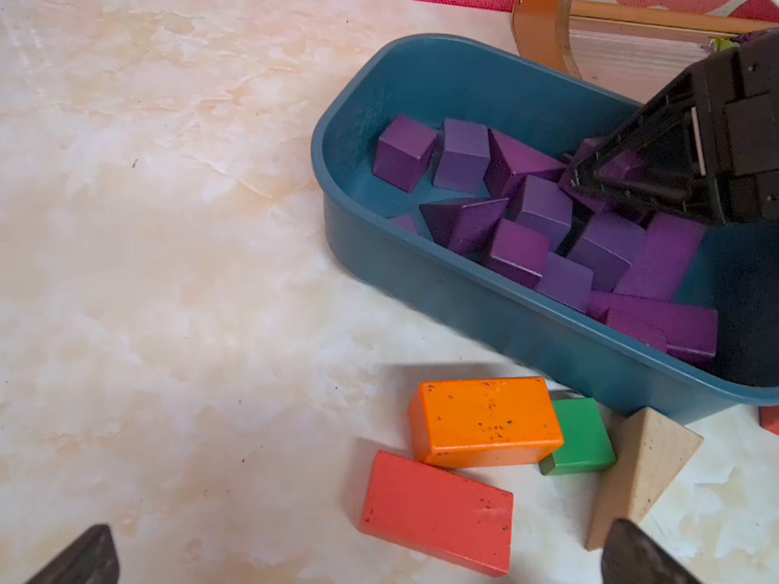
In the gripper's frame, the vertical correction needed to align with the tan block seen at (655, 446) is 0.067 m down.
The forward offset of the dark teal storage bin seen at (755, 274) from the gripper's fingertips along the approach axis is 0.165 m.
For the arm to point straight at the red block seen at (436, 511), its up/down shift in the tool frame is 0.081 m down.
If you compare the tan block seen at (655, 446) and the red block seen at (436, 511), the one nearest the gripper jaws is the red block.
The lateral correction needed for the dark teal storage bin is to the right.
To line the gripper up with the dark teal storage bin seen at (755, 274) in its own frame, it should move 0.214 m right and 0.028 m down.
